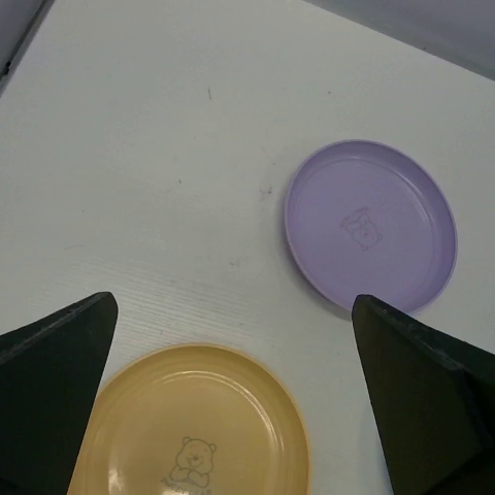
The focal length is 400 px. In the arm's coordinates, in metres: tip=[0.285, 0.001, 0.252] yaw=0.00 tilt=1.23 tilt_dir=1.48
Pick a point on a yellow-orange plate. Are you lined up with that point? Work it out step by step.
Yellow-orange plate: at (196, 423)
Going straight down, the gripper lands at: (184, 353)
Offset right in the image ≈ 0.015 m
Offset up in the image ≈ -0.057 m
Image right, in the arm's axes = (cos(yaw), sin(yaw)) = (cos(0.00), sin(0.00)) = (1.000, 0.000)
Image up, in the arm's axes = (-sin(yaw), cos(yaw)) = (0.000, 1.000)
Move = offset right × image right + offset up × image up = 0.015 × (1.000, 0.000) + (-0.057) × (0.000, 1.000) = (0.015, -0.057) m
Goal = tip + move = (0.285, 0.001) + (0.015, -0.057) = (0.300, -0.056) m
Length of the move = √(0.015² + (-0.057)²) = 0.059 m
Lined up (within 0.02 m)? 0.059 ≥ 0.02, so no
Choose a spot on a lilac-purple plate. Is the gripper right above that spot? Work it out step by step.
Lilac-purple plate: at (371, 225)
Going straight down, the gripper lands at: (184, 353)
Offset right in the image ≈ 0.198 m
Offset up in the image ≈ 0.144 m
Image right, in the arm's axes = (cos(yaw), sin(yaw)) = (cos(0.00), sin(0.00)) = (1.000, 0.000)
Image up, in the arm's axes = (-sin(yaw), cos(yaw)) = (0.000, 1.000)
Move = offset right × image right + offset up × image up = 0.198 × (1.000, 0.000) + 0.144 × (0.000, 1.000) = (0.198, 0.144) m
Goal = tip + move = (0.285, 0.001) + (0.198, 0.144) = (0.483, 0.145) m
Length of the move = √(0.198² + 0.144²) = 0.245 m
Lined up (within 0.02 m)? 0.245 ≥ 0.02, so no
